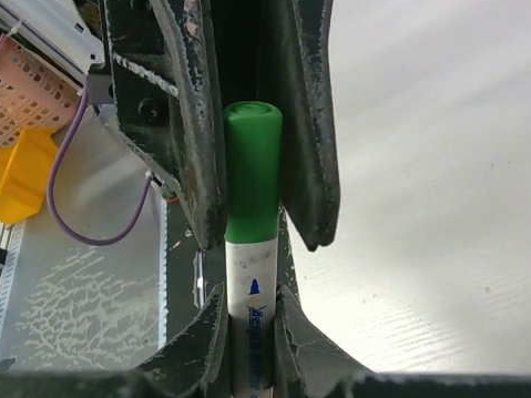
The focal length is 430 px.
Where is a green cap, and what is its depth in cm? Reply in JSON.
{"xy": [253, 123], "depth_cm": 8.5}
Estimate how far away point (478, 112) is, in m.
0.378
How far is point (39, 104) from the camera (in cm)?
80.1
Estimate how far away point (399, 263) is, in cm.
36.1
